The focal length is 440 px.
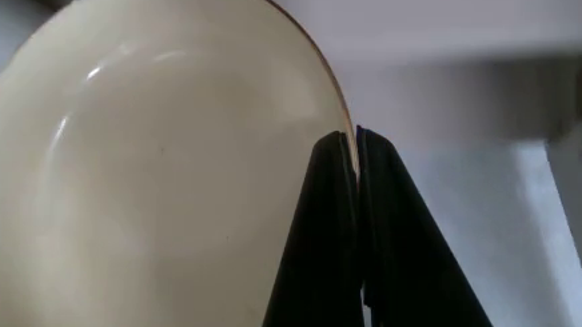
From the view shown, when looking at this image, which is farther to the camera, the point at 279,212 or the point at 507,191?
the point at 507,191

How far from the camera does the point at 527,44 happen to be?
258mm

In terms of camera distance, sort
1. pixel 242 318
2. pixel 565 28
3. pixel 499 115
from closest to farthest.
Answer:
pixel 242 318 → pixel 565 28 → pixel 499 115

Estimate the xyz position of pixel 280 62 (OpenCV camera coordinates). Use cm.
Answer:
(-0.3, -3.7, 15.8)

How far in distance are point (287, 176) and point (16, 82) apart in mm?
106

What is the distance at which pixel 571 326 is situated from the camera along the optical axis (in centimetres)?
56.7

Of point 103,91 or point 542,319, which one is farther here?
point 542,319

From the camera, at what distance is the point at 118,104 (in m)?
0.176

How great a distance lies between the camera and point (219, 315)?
163 millimetres

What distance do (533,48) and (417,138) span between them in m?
0.284

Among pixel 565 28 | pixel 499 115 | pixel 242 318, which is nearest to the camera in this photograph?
pixel 242 318

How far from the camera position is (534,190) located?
60.5 centimetres

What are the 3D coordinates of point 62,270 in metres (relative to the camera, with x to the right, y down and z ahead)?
(-0.086, 0.040, 0.172)

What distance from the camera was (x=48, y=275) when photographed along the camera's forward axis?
17.1 centimetres

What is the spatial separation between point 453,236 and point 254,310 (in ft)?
1.735

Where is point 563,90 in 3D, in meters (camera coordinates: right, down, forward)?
(0.294, -0.079, 0.449)

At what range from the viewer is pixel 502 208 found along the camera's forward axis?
0.612 m

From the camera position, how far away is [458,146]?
524 mm

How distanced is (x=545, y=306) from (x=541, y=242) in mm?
87

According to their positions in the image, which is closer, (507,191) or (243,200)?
(243,200)

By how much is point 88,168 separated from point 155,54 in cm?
5.2

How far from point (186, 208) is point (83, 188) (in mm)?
42

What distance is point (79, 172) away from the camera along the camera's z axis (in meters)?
0.176
